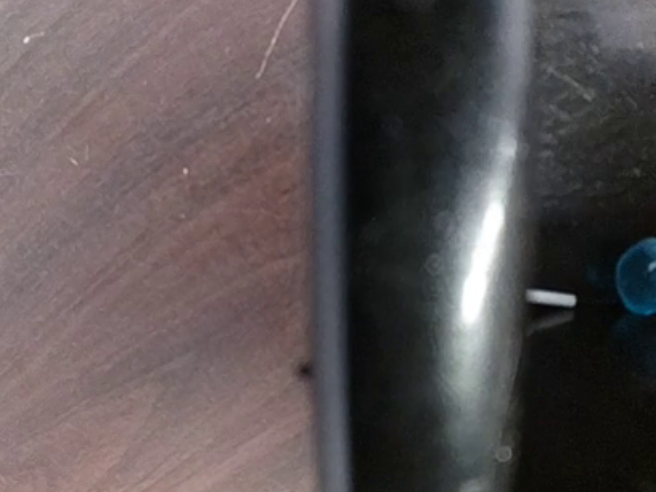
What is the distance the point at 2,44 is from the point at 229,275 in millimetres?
134

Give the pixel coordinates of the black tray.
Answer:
(420,288)

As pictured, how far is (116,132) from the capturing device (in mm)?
172

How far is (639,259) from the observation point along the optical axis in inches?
3.72

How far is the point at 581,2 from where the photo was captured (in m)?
0.093

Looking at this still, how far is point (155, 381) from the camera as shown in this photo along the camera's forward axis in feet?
0.576

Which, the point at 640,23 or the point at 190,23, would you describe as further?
the point at 190,23

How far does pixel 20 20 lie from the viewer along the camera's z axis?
178 millimetres

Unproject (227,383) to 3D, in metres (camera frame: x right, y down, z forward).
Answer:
(-0.033, 0.044, 0.171)

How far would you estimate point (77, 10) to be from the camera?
173mm

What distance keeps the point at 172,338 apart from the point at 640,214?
0.143 m

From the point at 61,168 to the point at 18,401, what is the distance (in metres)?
0.093

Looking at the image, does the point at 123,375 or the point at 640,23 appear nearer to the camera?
the point at 640,23

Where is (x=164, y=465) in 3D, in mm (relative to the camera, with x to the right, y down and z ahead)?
(-60, 77, 178)

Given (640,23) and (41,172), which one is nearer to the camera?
(640,23)

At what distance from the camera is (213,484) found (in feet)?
0.574

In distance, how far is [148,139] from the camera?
0.559 feet

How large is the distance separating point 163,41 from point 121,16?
0.021 m
